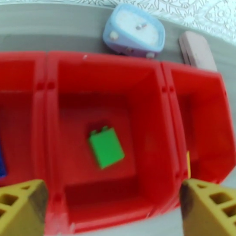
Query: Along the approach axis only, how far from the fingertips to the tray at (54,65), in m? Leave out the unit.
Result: 0.087
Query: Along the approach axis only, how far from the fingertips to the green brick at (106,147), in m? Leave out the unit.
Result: 0.101
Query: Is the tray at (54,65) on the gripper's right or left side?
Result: left
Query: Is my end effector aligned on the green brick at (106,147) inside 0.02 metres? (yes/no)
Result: no
